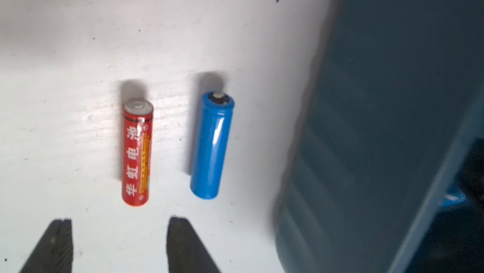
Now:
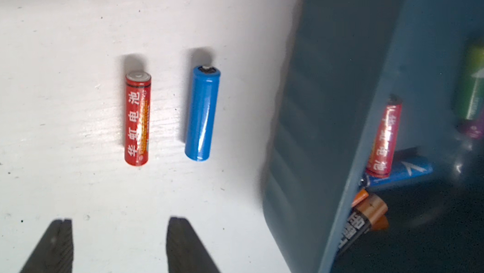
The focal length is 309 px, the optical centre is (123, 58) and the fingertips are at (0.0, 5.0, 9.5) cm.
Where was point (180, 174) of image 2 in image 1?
[183, 208]
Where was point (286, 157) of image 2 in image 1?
[307, 197]
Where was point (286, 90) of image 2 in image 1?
[308, 118]
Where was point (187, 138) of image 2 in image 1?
[193, 172]
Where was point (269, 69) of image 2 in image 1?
[290, 94]
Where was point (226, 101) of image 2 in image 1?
[238, 130]
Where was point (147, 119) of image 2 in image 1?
[148, 154]
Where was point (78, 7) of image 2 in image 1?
[65, 27]
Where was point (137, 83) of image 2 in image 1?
[136, 116]
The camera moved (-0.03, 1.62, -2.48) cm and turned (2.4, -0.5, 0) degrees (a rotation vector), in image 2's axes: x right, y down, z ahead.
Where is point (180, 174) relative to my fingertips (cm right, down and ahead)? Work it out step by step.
In image 1: (183, 208)
Lens distortion: small
Without the rotation = (183, 208) rotated by (-2.4, 0.5, 0) degrees = (187, 225)
Shift in y = 225 - 174 = 51 px
Pixels from centre = 225 - 58 = 167 px
Depth = (focal length * move down - pixels from centre * move ahead) / shift = (309 * 1.62 - 167 * (-2.48)) / 51 = (500.58 - (-414.16)) / 51 = 914.74 / 51 = 17.9 cm
Right of the camera ~ 3.3 cm
Down from the camera ~ 6.3 cm
From the fingertips = (right, down, depth) - fingertips = (3.3, 6.3, 17.9) - (0.0, 5.0, 9.5) = (3.3, 1.3, 8.4) cm
Would the fingertips close on that exact spot? no
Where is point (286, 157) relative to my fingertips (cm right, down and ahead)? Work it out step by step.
In image 1: (307, 197)
Lens distortion: small
Without the rotation = (307, 197) rotated by (-2.4, 0.5, 0) degrees = (314, 214)
Shift in y = 214 - 157 = 57 px
Pixels from centre = 214 - 58 = 156 px
Depth = (focal length * move down - pixels from centre * move ahead) / shift = (309 * 1.62 - 156 * (-2.48)) / 57 = (500.58 - (-386.88)) / 57 = 887.46 / 57 = 15.6 cm
Right of the camera ~ 8.3 cm
Down from the camera ~ 4.7 cm
From the fingertips = (right, down, depth) - fingertips = (8.3, 4.7, 15.6) - (0.0, 5.0, 9.5) = (8.3, -0.3, 6.1) cm
Would the fingertips close on that exact spot? no
